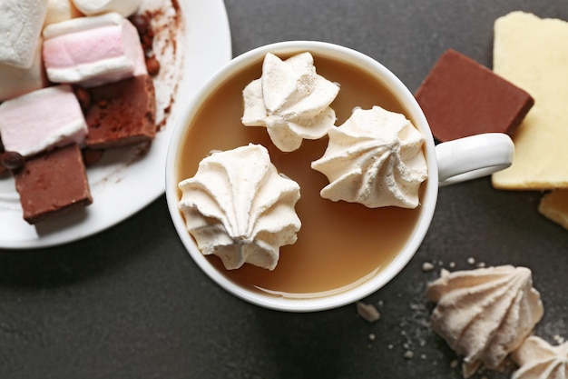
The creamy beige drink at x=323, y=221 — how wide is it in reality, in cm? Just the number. 7.7
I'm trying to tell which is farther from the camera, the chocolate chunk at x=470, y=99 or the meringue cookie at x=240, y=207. chocolate chunk
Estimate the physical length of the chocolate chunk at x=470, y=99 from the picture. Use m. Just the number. 0.043
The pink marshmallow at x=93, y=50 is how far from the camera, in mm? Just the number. 402
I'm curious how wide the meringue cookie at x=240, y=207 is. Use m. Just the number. 0.039
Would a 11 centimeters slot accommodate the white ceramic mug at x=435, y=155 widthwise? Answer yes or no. yes
